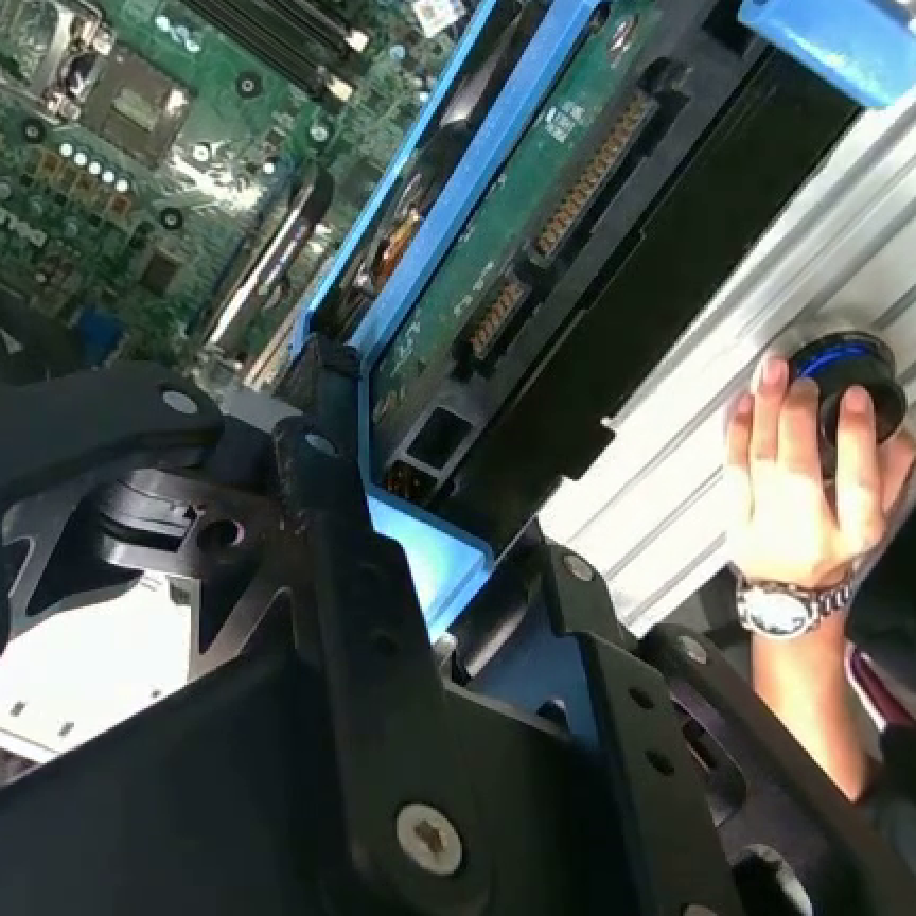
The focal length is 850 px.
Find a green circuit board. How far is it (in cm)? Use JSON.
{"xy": [471, 293], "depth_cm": 12.5}
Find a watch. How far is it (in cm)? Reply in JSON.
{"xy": [783, 611], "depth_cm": 52.9}
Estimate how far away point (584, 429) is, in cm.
12.2
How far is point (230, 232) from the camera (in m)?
0.423
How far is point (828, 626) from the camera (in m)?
0.541
